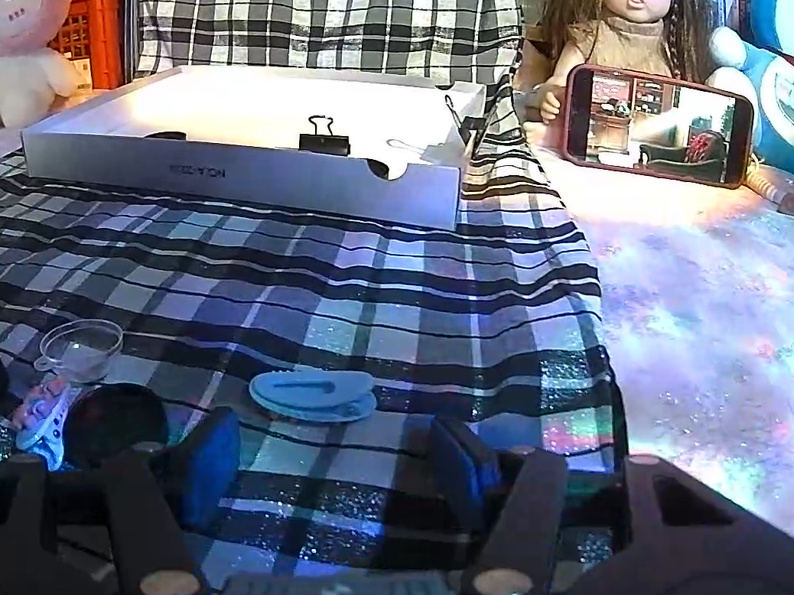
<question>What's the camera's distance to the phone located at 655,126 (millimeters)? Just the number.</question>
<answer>385</answer>
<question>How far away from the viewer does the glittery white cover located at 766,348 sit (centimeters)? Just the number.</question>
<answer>20.2</answer>
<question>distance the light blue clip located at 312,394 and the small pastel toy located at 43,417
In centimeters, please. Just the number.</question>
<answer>8.6</answer>
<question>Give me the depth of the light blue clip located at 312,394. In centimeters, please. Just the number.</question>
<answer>18.2</answer>
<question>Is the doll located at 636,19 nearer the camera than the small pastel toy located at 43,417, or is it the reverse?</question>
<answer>small pastel toy</answer>
